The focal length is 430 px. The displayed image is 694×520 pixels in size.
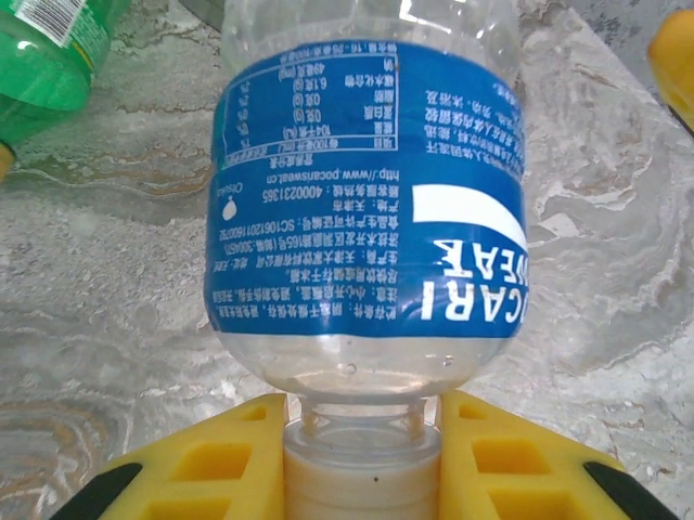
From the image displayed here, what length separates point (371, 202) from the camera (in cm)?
6.1

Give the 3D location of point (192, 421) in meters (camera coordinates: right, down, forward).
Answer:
(-0.072, 0.073, 0.191)

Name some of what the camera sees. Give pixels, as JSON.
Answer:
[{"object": "clear plastic bottle", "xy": [364, 184]}]

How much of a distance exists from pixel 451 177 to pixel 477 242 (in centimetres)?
1.1

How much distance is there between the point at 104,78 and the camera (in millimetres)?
232

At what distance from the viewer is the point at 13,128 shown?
173mm

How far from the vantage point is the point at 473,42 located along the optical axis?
7.1cm

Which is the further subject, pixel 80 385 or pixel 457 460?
pixel 80 385

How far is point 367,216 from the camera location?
0.06 m

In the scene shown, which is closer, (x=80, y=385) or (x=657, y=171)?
(x=80, y=385)

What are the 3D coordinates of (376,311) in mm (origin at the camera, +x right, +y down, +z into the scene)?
(4, 7, 62)

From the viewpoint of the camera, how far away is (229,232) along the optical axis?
6.9 centimetres

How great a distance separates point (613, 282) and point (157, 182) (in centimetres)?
31.6

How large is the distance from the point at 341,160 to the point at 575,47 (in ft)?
1.47

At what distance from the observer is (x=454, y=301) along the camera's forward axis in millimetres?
65

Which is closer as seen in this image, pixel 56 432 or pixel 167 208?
pixel 56 432

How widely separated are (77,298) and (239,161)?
0.546 feet

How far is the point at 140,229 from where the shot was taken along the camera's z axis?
0.21 metres
